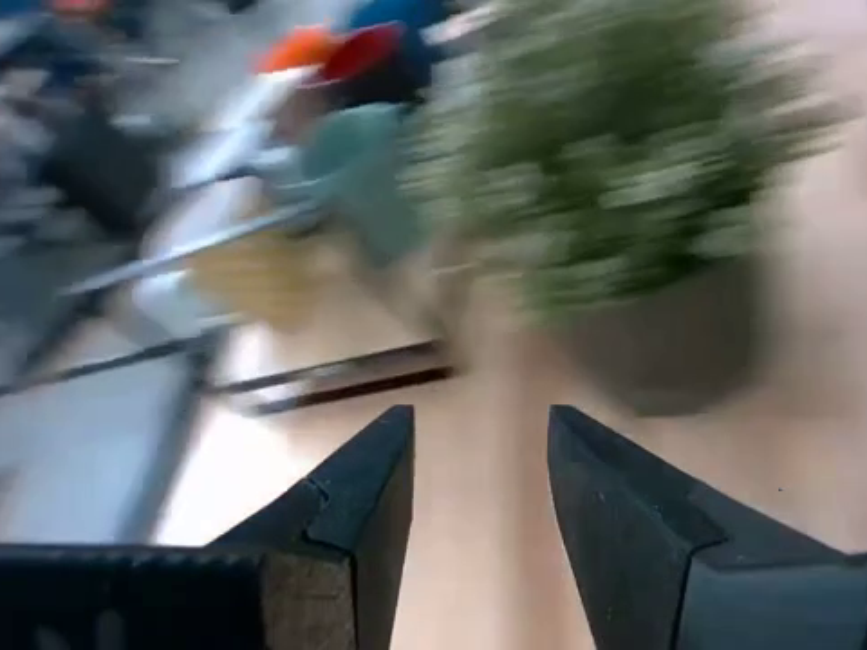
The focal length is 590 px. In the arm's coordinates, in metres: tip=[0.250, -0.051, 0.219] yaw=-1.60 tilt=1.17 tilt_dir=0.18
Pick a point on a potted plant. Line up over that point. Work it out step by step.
Potted plant: pixel (602, 156)
Spot straight below the gripper: below the picture
Gap right in the picture ≈ 0.038 m
Gap up in the picture ≈ 0.133 m
Picture right, in the arm's axes = (cos(yaw), sin(yaw)) = (cos(-1.60), sin(-1.60)) = (-0.029, -1.000)
Picture up, in the arm's axes = (-sin(yaw), cos(yaw)) = (1.000, -0.029)
Move = gap right * picture right + gap up * picture up = 0.038 * (-0.029, -1.000) + 0.133 * (1.000, -0.029) = (0.132, -0.042) m
Target = tip + move = (0.250, -0.051) + (0.132, -0.042) = (0.382, -0.093) m
Length of the move = sqrt(0.132^2 + (-0.042)^2) = 0.139 m
Lined up to begin with (within 0.02 m)? 0.139 >= 0.02, so no
